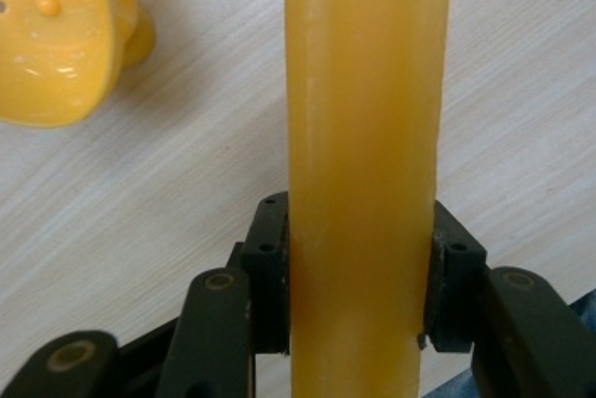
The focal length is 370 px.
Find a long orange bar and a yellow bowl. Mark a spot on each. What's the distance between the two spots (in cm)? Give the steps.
Long orange bar: at (364, 36), depth: about 6.7 cm
Yellow bowl: at (48, 43), depth: about 13.5 cm
Offset in the image plane: about 11.2 cm
Depth offset = 13.5 - 6.7 = 6.8 cm
Total distance = sqrt(offset in the image plane^2 + depth offset^2) = sqrt(11.2^2 + 6.8^2) = 13.1 cm
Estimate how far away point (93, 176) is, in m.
0.172
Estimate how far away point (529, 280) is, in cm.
7.0
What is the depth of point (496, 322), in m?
0.064
